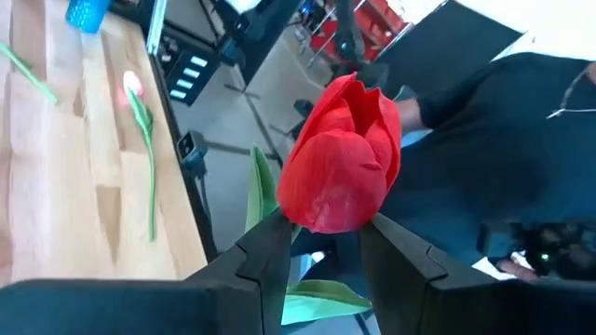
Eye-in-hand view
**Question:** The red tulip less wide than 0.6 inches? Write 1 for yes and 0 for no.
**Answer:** 0

